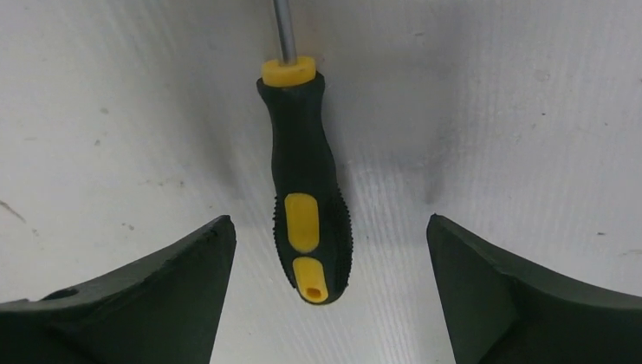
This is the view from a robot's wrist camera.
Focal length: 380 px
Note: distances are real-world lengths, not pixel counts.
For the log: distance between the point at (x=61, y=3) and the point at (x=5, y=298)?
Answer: approx. 0.204m
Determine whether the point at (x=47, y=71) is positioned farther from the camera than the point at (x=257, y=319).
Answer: no
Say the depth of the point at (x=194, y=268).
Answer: approx. 0.107m
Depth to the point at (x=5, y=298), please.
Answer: approx. 0.235m
